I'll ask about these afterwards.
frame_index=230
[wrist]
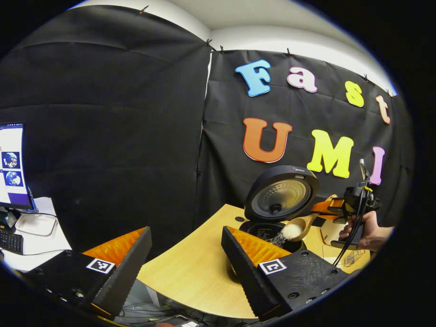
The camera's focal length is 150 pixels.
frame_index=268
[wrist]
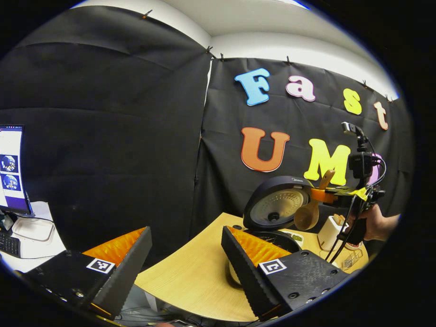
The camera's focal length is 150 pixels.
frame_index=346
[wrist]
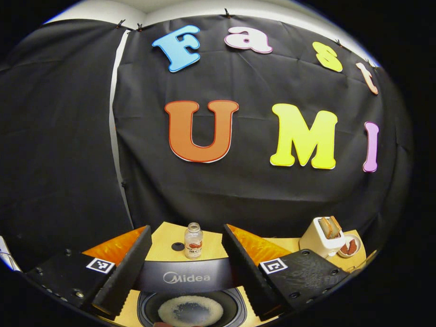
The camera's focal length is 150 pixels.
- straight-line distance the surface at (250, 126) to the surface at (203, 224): 56.5 cm
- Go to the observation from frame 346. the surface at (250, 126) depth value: 61.4 cm
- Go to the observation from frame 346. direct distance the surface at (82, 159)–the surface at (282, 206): 95.3 cm
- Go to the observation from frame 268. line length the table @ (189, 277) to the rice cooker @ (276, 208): 37.3 cm
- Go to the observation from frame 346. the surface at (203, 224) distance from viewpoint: 69.1 cm
